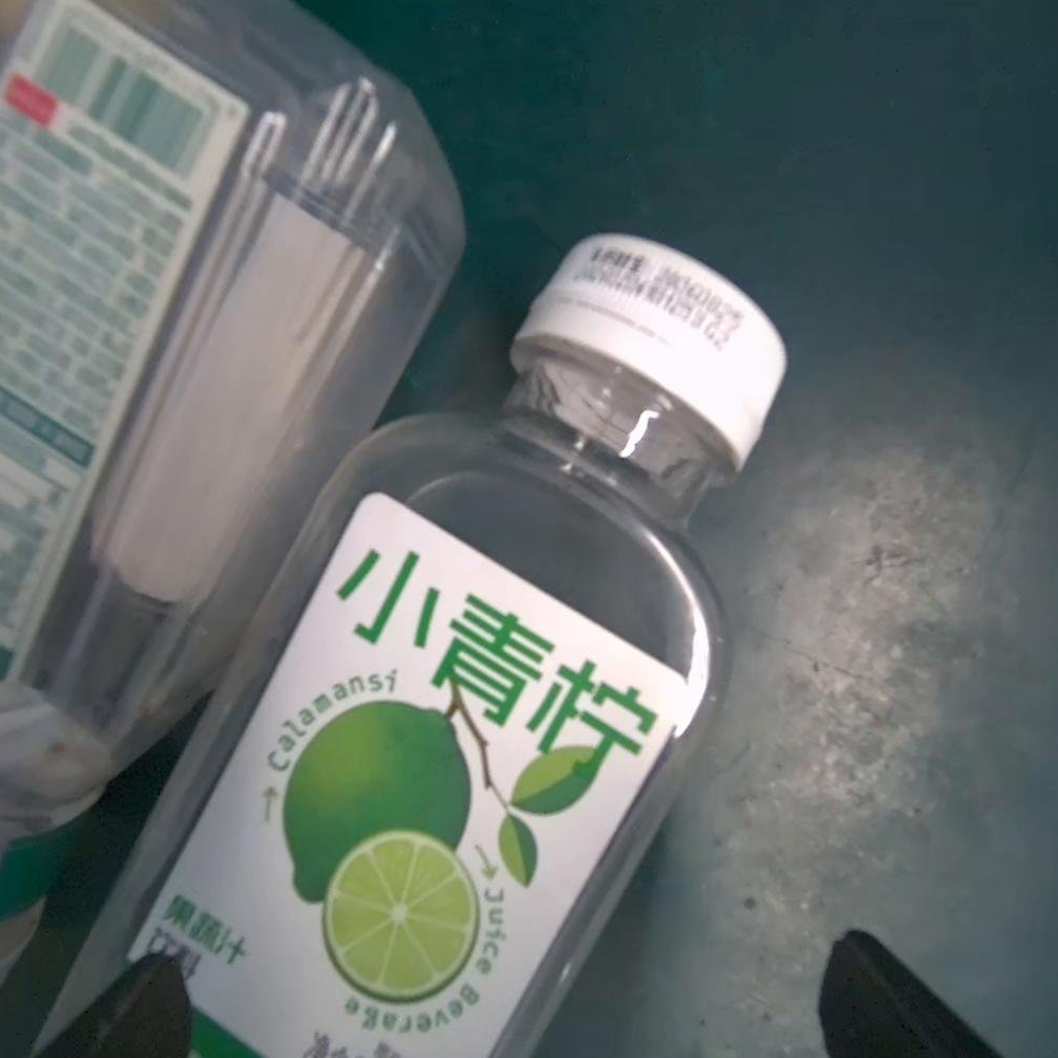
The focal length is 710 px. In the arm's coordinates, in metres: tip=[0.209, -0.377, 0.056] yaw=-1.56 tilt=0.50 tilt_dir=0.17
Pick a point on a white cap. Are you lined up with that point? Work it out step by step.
White cap: at (635, 302)
Going straight down, the gripper lands at: (487, 961)
Gap right in the image ≈ 0.021 m
Gap up in the image ≈ 0.084 m
Image right, in the arm's axes = (cos(yaw), sin(yaw)) = (cos(-1.56), sin(-1.56)) = (0.011, -1.000)
Image up, in the arm's axes = (-sin(yaw), cos(yaw)) = (1.000, 0.011)
Move = gap right × image right + gap up × image up = 0.021 × (0.011, -1.000) + 0.084 × (1.000, 0.011) = (0.084, -0.020) m
Goal = tip + move = (0.209, -0.377) + (0.084, -0.020) = (0.293, -0.397) m
Length of the move = √(0.084² + (-0.020)²) = 0.086 m
Lined up (within 0.02 m)? 0.086 ≥ 0.02, so no
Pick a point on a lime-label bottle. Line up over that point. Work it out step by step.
Lime-label bottle: at (416, 795)
Going straight down, the gripper lands at: (487, 961)
Gap right in the image ≈ -0.009 m
Gap up in the image ≈ 0.021 m
Image right, in the arm's axes = (cos(yaw), sin(yaw)) = (cos(-1.56), sin(-1.56)) = (0.011, -1.000)
Image up, in the arm's axes = (-sin(yaw), cos(yaw)) = (1.000, 0.011)
Move = gap right × image right + gap up × image up = -0.009 × (0.011, -1.000) + 0.021 × (1.000, 0.011) = (0.021, 0.009) m
Goal = tip + move = (0.209, -0.377) + (0.021, 0.009) = (0.230, -0.368) m
Length of the move = √(0.021² + 0.009²) = 0.023 m
Lined up to begin with (within 0.02 m)? 0.023 ≥ 0.02, so no
